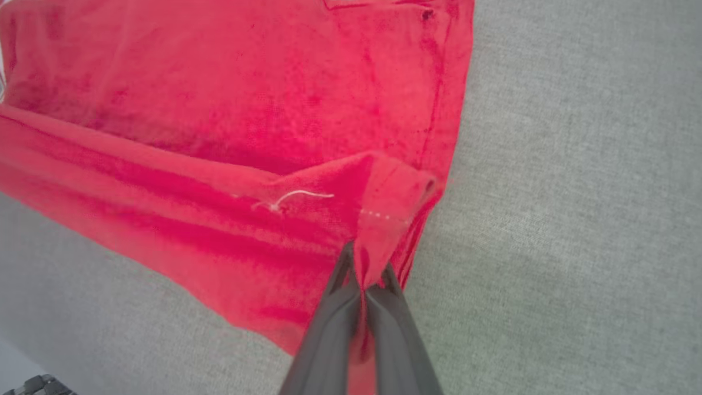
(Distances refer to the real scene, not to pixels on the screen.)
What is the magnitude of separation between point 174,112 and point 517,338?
253 millimetres

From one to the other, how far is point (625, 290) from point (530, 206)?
0.062 m

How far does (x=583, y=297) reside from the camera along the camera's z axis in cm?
14.4

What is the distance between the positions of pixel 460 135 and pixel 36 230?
316mm

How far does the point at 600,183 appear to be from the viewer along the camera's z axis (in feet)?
0.510

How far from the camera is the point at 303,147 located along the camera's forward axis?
0.590 feet

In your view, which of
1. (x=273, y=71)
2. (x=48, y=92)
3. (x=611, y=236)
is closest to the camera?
(x=611, y=236)

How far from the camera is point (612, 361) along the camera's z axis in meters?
0.136

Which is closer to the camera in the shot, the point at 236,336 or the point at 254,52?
the point at 236,336

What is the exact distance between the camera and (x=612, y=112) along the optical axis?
0.541 feet

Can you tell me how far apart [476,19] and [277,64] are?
0.454 feet

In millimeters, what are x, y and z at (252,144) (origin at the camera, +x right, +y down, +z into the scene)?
(-62, -34, 187)

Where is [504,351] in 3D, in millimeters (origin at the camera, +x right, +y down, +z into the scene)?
(78, 78, 145)

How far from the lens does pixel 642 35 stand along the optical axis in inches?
7.01

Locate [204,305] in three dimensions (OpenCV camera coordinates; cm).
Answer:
(-8.8, 6.5, 17.8)

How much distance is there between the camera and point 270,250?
0.165 m

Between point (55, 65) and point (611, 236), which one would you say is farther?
point (55, 65)

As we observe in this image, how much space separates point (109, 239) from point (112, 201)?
0.026m

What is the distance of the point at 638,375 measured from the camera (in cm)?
13.2

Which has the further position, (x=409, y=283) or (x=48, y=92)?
(x=48, y=92)

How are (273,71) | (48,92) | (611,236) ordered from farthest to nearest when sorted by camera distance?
(48,92)
(273,71)
(611,236)

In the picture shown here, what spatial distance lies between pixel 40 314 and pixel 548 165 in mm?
354

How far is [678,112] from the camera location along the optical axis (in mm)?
161
